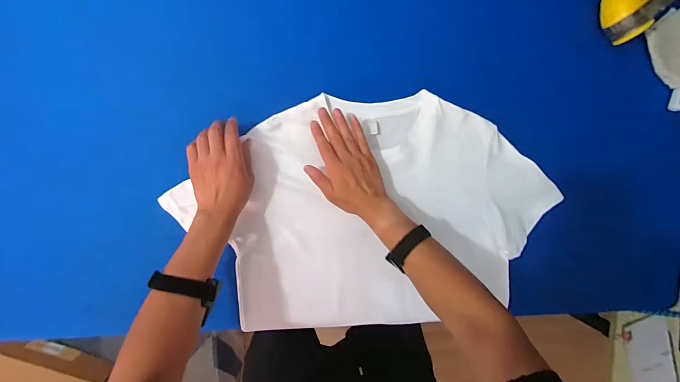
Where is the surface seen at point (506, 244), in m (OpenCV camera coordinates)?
(0.315, 0.102, 0.606)

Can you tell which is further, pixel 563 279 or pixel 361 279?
pixel 563 279

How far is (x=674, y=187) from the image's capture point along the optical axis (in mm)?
733

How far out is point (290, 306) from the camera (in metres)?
0.605

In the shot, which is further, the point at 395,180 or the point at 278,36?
the point at 278,36

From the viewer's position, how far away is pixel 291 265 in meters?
0.591

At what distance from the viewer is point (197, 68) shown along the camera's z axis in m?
0.968

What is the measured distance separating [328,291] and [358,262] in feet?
0.279

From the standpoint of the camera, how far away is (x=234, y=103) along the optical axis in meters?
1.072

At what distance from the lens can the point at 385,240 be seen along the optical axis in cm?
50.0

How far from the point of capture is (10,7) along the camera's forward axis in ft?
2.032

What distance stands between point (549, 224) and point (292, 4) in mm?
1085

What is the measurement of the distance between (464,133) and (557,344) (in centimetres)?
154.9

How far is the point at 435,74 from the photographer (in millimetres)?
1042

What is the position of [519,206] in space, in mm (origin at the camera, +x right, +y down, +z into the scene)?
(352, 29, 627)

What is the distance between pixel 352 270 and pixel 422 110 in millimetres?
319

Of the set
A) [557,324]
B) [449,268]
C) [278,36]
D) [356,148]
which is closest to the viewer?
[449,268]

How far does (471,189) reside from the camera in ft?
2.038

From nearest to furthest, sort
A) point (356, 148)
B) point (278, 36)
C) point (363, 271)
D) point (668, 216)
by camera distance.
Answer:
point (356, 148) → point (363, 271) → point (668, 216) → point (278, 36)

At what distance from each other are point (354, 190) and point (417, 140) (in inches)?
6.76

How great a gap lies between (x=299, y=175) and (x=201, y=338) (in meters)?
0.854

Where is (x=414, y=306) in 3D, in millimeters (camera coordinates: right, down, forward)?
(140, 217, 603)
